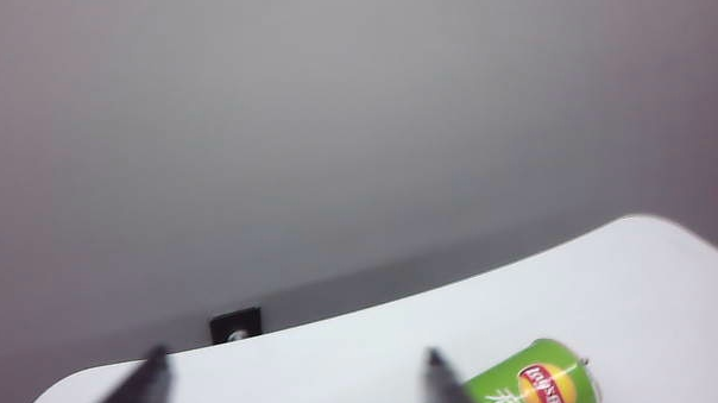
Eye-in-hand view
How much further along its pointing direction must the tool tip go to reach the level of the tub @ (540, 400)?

18.1 centimetres

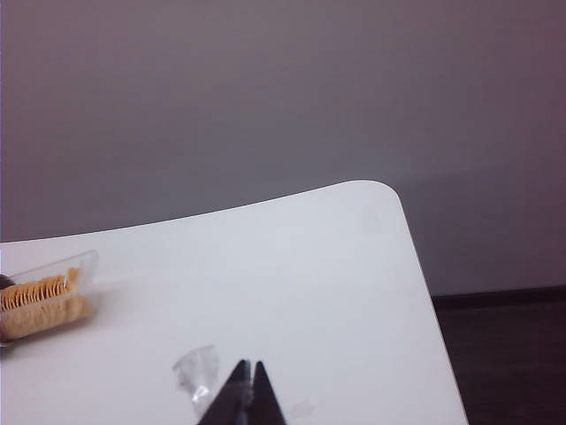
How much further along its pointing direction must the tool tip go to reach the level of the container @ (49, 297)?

20.4 centimetres

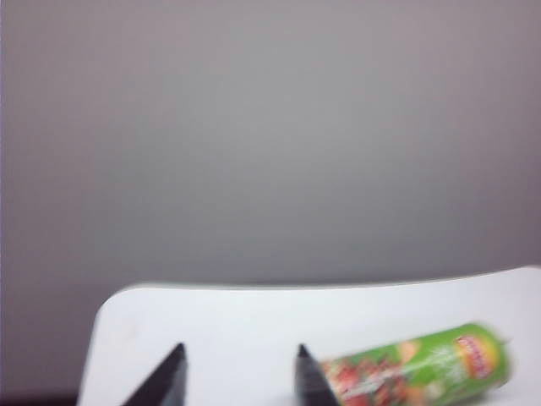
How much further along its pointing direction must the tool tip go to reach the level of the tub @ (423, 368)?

16.6 centimetres

